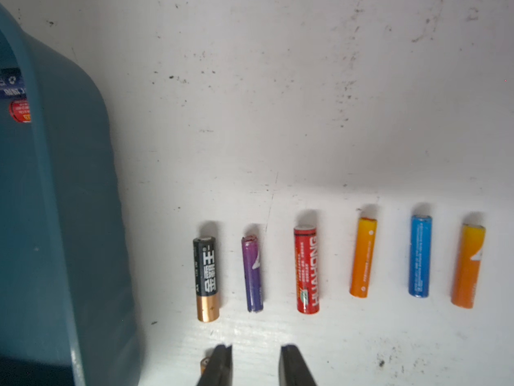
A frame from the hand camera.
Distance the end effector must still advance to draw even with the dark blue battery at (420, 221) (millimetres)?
68 millimetres.
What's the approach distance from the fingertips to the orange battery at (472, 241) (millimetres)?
62 millimetres.
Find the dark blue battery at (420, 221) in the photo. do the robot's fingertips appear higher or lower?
Lower.
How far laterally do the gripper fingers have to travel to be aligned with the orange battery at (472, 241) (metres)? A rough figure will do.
Right 0.12 metres.
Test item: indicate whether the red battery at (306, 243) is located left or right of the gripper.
Right.
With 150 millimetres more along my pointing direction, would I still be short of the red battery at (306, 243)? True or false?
False.
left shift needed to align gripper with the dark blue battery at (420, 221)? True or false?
False.
